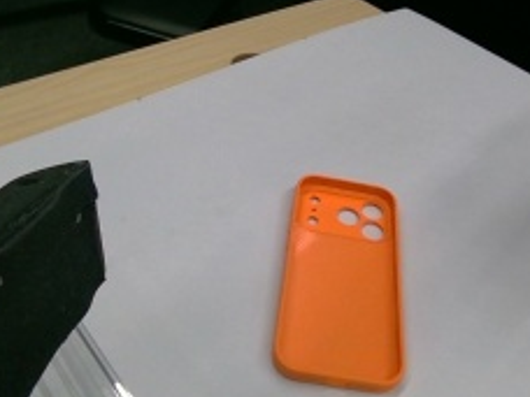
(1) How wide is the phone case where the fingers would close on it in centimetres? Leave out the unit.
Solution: 8
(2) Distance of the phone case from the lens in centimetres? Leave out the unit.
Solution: 33
